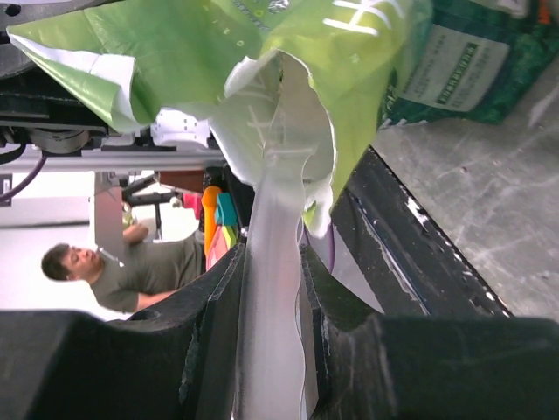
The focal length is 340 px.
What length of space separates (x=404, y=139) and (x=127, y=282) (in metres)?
1.954

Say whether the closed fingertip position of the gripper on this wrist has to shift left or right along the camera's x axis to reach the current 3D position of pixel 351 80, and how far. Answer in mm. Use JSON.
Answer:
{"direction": "right", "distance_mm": 29}

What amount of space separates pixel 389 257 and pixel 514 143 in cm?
16.3

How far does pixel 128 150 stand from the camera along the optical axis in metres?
0.593

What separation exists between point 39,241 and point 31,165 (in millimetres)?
2892

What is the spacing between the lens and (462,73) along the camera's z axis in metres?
0.203

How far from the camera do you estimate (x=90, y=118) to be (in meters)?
0.239

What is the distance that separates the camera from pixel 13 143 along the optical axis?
0.983 ft

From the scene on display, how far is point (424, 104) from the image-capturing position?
0.736ft

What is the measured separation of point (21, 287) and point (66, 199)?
791 mm

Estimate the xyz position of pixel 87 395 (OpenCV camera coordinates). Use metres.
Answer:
(-0.021, 0.020, 0.036)

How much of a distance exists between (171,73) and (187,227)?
8.202ft

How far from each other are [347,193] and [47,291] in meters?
3.073

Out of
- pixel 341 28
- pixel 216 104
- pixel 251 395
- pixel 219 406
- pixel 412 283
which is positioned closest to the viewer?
pixel 219 406

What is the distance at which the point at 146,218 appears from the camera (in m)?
2.895

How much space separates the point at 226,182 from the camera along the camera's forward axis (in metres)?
0.755

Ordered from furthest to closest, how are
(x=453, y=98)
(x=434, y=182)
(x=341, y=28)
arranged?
(x=434, y=182), (x=453, y=98), (x=341, y=28)

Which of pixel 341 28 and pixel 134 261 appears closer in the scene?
pixel 341 28

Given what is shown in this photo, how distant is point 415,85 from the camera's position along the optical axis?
211mm

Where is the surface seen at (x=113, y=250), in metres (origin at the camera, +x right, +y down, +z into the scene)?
(-0.439, 0.108, 0.873)

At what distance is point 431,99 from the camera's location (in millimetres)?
220

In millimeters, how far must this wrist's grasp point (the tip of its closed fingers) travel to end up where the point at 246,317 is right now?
38

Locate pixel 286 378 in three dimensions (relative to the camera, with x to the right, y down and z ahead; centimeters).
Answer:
(0.0, 5.4, 11.0)

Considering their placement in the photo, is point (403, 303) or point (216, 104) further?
point (403, 303)

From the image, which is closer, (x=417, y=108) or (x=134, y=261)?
(x=417, y=108)

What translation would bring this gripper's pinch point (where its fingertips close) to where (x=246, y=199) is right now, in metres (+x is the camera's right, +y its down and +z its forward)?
(-0.075, -0.036, 0.555)

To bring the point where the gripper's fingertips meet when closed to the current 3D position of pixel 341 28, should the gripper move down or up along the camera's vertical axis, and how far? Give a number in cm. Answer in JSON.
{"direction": "up", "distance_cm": 8.6}
